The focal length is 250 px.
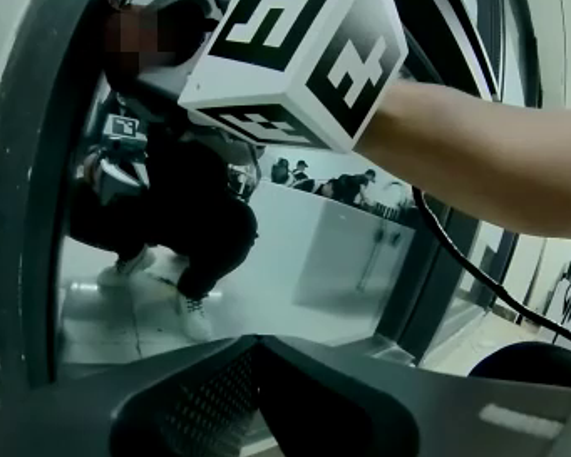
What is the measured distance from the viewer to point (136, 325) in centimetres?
71.8

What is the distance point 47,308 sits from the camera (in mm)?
189

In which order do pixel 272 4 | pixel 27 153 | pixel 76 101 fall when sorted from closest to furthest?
pixel 272 4 → pixel 27 153 → pixel 76 101

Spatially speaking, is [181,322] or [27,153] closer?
[27,153]

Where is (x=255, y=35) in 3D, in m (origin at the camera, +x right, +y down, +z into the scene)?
(-0.010, -0.070, 0.078)

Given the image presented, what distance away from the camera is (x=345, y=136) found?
0.346 ft

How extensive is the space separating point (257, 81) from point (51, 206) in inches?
8.07

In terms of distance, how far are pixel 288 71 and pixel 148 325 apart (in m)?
0.90

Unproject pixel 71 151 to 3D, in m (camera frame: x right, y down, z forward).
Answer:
(-0.192, -0.069, 0.175)

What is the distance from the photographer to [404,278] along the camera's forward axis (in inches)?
31.80

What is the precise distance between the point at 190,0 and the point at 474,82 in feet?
2.23

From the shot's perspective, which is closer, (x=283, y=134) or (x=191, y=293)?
(x=283, y=134)

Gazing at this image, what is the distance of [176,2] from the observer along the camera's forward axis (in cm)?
12.7

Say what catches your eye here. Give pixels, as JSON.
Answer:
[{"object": "black cable", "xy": [476, 273]}, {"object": "glass", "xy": [225, 285]}]

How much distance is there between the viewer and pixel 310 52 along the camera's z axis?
0.07 m

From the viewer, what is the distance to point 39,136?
0.327 feet

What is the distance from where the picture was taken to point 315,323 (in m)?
1.18

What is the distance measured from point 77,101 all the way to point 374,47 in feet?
0.71
